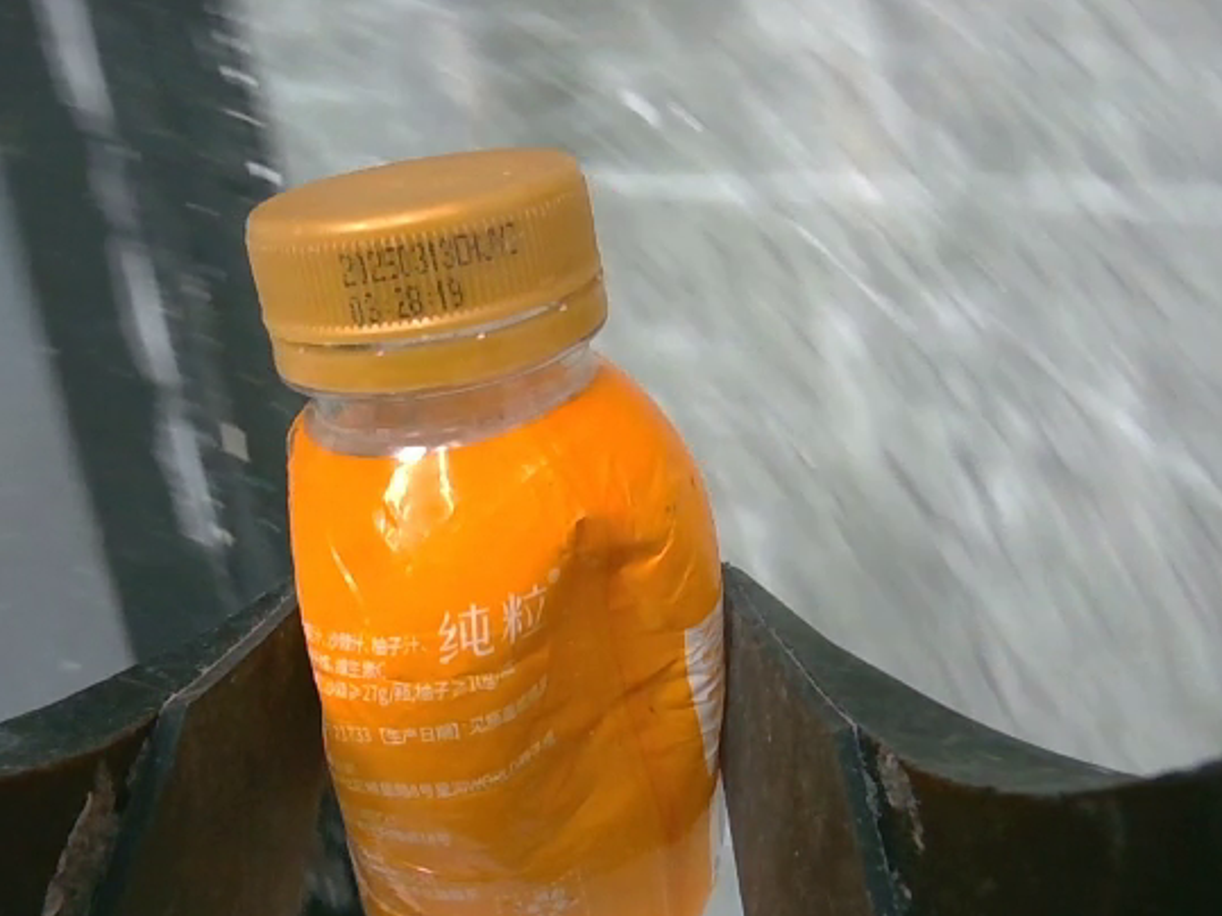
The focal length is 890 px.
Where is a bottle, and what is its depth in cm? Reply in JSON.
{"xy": [506, 561], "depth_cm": 9.6}
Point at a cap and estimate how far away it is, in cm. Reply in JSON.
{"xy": [427, 273], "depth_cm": 8.8}
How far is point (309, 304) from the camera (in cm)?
9.1
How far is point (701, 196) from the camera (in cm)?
29.3
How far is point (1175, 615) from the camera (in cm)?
26.5
